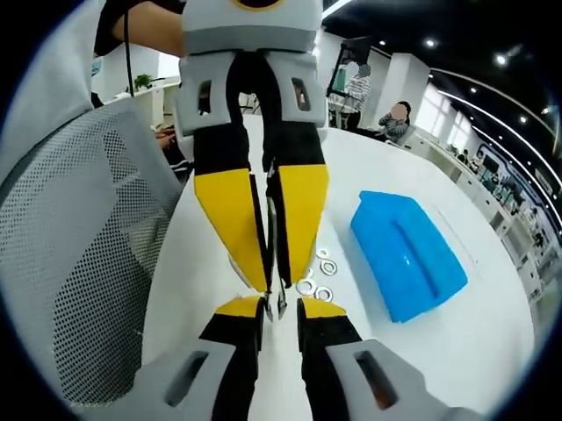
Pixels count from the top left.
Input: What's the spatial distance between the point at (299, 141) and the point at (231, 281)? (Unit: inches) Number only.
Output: 5.5
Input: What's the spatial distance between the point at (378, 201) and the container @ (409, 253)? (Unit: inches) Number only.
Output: 3.8
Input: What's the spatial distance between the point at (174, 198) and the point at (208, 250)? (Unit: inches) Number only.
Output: 4.6
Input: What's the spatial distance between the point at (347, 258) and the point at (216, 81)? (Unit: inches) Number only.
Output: 8.3
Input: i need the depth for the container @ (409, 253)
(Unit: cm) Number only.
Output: 22.6
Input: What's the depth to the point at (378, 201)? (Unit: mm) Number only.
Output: 236
